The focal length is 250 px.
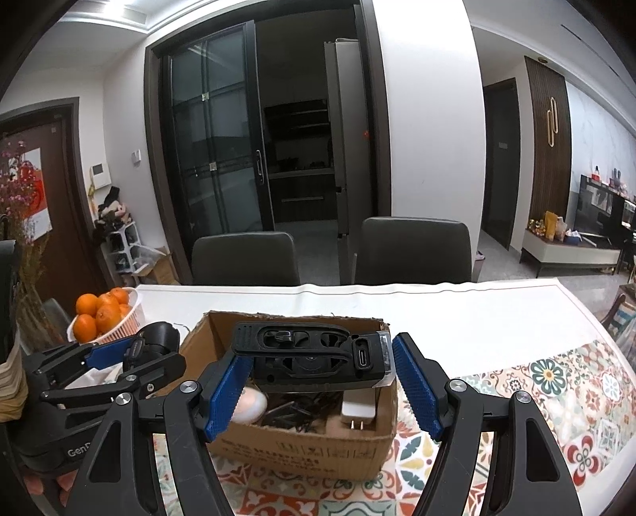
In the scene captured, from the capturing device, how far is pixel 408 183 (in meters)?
1.23

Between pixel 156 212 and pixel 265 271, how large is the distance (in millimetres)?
1375

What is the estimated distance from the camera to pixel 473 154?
3.562 feet

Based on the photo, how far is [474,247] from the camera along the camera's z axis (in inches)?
53.74

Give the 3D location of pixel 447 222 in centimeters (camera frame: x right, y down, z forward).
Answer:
(40.7, -16.4, 70.6)

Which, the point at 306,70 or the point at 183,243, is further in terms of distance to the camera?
the point at 306,70

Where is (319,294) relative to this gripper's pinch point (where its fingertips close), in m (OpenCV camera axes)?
(-0.006, 0.014, 0.466)

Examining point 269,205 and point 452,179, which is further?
point 269,205

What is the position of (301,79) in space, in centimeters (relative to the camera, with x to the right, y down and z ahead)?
(-27.1, -259.0, 249.8)

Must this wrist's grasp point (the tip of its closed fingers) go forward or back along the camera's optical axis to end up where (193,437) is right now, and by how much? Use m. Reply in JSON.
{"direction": "back", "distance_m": 0.077}

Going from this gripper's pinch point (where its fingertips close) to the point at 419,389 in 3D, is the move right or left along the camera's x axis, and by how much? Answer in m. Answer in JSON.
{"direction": "right", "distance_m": 0.036}

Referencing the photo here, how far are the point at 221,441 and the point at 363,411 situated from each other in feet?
0.59

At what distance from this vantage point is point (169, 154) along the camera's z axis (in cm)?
134.2

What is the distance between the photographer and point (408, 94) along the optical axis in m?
0.98

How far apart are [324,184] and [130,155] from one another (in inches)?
93.77

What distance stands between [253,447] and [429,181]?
139.9 centimetres

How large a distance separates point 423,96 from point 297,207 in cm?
243.3

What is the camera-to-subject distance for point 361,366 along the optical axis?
10.7 cm

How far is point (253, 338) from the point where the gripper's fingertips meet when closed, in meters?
0.05

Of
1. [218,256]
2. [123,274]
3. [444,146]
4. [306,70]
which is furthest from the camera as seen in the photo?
[306,70]

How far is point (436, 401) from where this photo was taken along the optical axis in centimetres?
6.9

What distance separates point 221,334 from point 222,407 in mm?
265

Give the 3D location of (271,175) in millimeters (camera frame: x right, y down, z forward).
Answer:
(-669, -1297, 3018)

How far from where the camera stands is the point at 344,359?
4.08 inches

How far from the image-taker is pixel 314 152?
302.8 cm

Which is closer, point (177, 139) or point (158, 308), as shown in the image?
point (158, 308)

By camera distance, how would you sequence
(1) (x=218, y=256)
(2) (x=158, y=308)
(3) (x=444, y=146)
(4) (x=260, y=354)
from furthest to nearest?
(3) (x=444, y=146), (1) (x=218, y=256), (2) (x=158, y=308), (4) (x=260, y=354)
